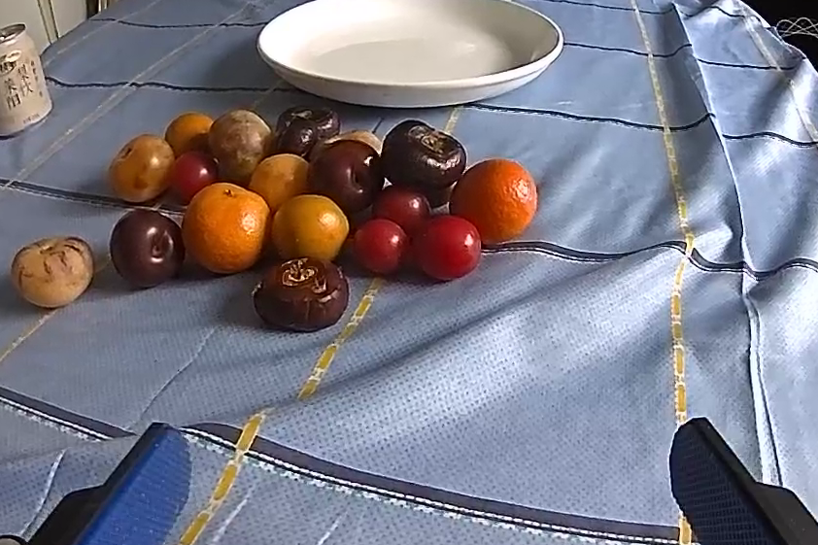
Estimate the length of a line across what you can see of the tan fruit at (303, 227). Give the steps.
Real size: about 3.7 cm
Opposite edges: (272, 225), (349, 230)
Size in pixels = sqrt((349 - 272)^2 + (230 - 225)^2) = 77 px
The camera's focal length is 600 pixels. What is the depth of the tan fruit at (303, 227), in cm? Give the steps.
Distance from the camera = focal length * real size / size in pixels = 600 * 3.7 / 77 = 28.8 cm
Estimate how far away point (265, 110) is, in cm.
43.3
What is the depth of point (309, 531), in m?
0.173
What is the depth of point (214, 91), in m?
0.465
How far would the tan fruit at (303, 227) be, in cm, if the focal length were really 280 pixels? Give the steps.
Distance from the camera = focal length * real size / size in pixels = 280 * 3.7 / 77 = 13.5 cm
